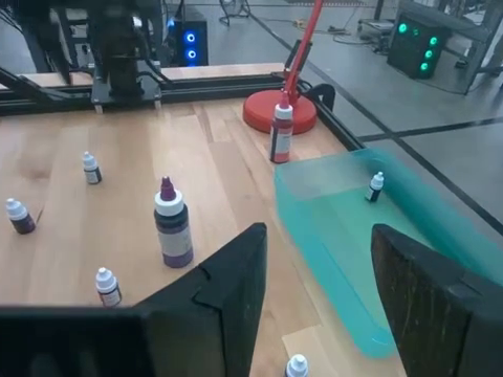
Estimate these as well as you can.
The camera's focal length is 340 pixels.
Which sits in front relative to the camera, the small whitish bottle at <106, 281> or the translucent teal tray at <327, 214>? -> The small whitish bottle
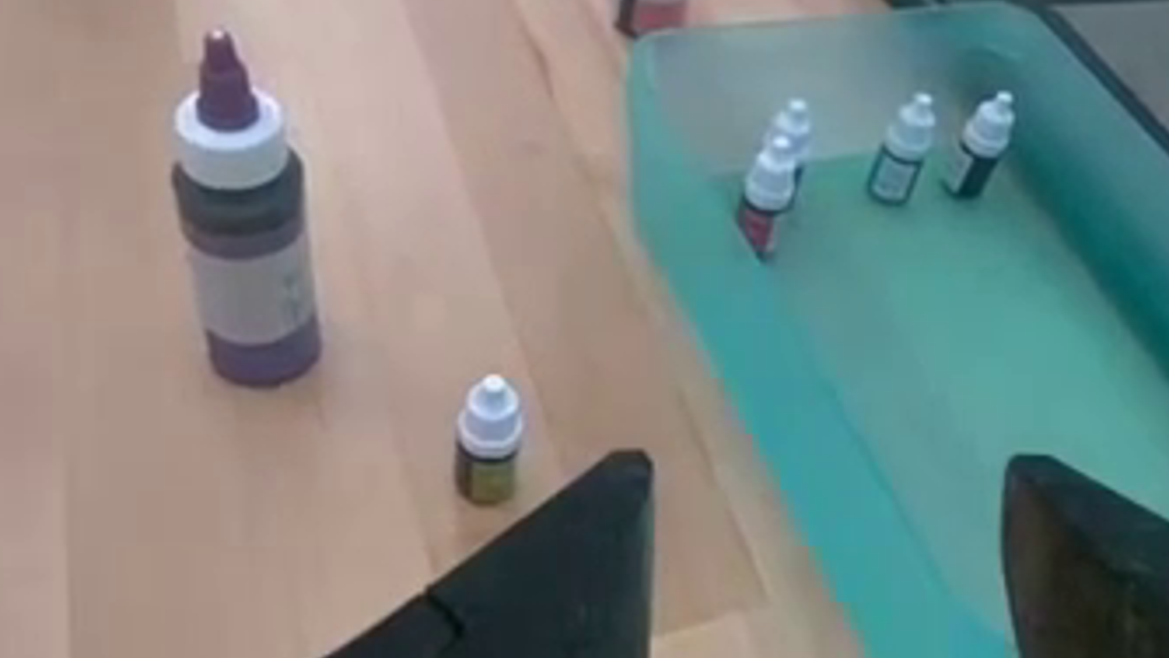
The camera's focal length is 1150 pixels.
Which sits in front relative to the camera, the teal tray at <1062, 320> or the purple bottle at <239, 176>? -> The purple bottle
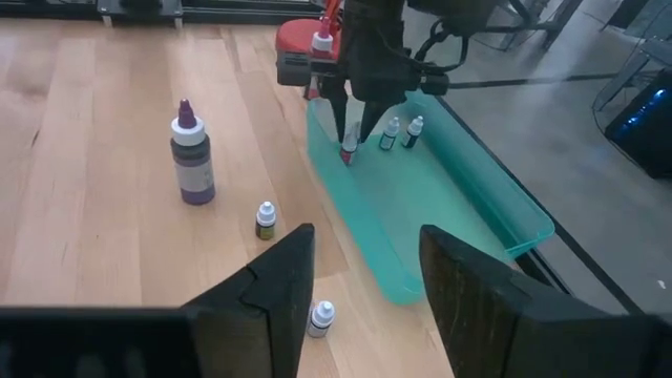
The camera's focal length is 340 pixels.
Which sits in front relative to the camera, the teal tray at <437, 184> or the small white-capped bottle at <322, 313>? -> The small white-capped bottle
